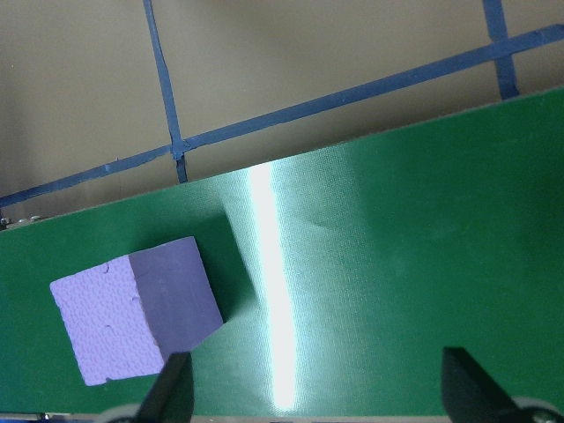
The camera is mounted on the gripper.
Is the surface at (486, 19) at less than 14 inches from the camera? Yes.
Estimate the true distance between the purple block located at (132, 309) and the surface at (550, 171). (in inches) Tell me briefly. Approximately 8.4 inches.
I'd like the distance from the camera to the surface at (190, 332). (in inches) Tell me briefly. It's 9.1 inches away.
